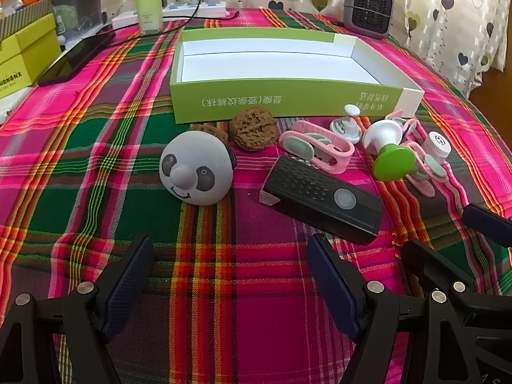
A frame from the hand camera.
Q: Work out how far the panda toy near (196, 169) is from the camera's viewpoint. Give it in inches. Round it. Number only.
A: 5
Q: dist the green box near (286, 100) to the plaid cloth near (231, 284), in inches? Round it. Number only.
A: 5
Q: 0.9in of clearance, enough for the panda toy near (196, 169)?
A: no
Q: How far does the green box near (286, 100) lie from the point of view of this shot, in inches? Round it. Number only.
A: 7
